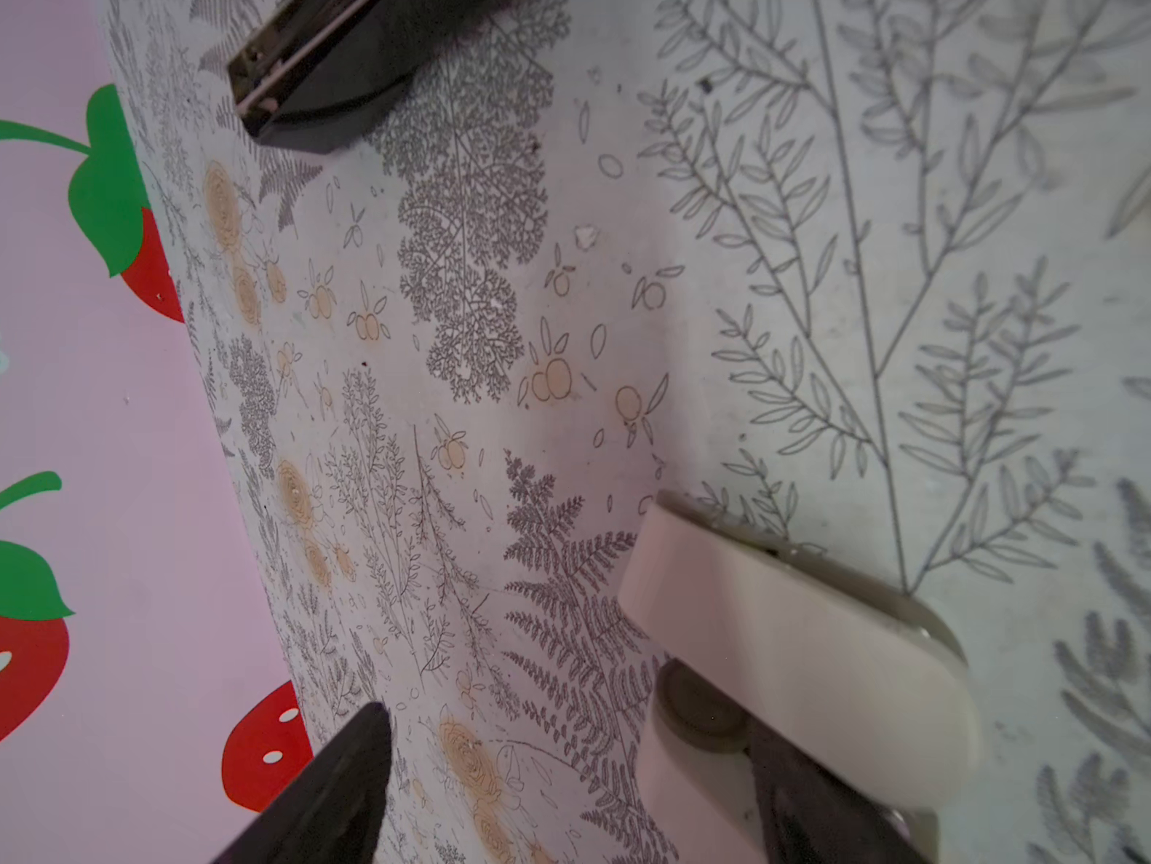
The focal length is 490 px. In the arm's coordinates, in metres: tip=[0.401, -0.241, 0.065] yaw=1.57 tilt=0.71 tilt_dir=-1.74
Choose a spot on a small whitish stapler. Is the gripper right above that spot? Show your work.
Small whitish stapler: at (810, 747)
Going straight down, the gripper lands at: (696, 591)
Error right in the image ≈ 0.038 m
Error up in the image ≈ 0.011 m (measured in the arm's xy plane; from this camera angle, the point appears below the landing spot)
Image right, in the arm's axes = (cos(yaw), sin(yaw)) = (cos(1.57), sin(1.57)) = (0.001, 1.000)
Image up, in the arm's axes = (-sin(yaw), cos(yaw)) = (-1.000, 0.001)
Move = error right × image right + error up × image up = 0.038 × (0.001, 1.000) + 0.011 × (-1.000, 0.001) = (-0.011, 0.038) m
New position = tip + move = (0.401, -0.241) + (-0.011, 0.038) = (0.390, -0.203) m
Length of the move = √((-0.011)² + 0.038²) = 0.040 m
Lined up (within 0.02 m)? 0.040 ≥ 0.02, so no
